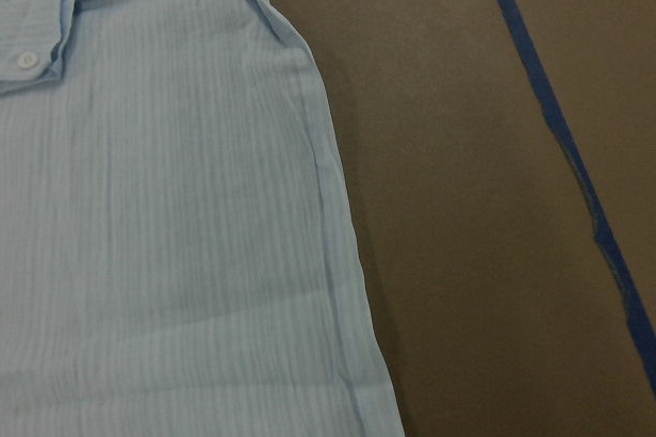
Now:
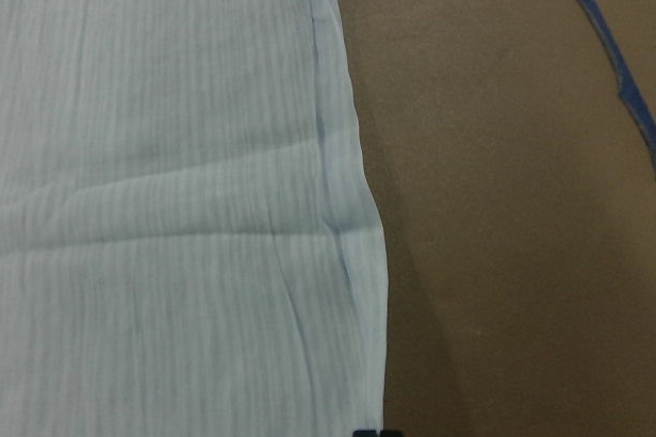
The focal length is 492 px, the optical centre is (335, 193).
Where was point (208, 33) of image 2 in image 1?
[222, 179]
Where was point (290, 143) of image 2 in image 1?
[303, 293]
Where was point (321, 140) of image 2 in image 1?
[331, 291]
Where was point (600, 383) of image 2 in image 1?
out of view
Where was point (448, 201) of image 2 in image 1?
[445, 350]
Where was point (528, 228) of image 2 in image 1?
[516, 375]
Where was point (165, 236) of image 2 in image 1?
[200, 386]
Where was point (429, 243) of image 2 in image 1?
[430, 391]
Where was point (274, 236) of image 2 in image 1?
[295, 387]
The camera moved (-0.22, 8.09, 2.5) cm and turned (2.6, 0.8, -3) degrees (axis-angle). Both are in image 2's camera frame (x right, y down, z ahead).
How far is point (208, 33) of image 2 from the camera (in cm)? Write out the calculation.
Same point in image 1: (222, 179)
Lens distortion: small
Corrected for the turn = (222, 179) rotated by (-2.6, -0.8, 3) degrees = (215, 195)
Parallax in y = 195 - 33 = 162 px
Pixels from centre = 195 - 193 = 2 px
Depth = (focal length · move down - pixels from centre · move ahead) / parallax = (492 · 8.09 - 2 · 2.5) / 162 = (3980.28 - 5) / 162 = 3975.28 / 162 = 24.5 cm
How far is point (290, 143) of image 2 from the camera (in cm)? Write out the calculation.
Same point in image 1: (303, 293)
Lens distortion: small
Corrected for the turn = (303, 293) rotated by (-2.6, -0.8, 3) degrees = (290, 315)
Parallax in y = 315 - 143 = 172 px
Pixels from centre = 315 - 193 = 122 px
Depth = (focal length · move down - pixels from centre · move ahead) / parallax = (492 · 8.09 - 122 · 2.5) / 172 = (3980.28 - 305) / 172 = 3675.28 / 172 = 21.4 cm
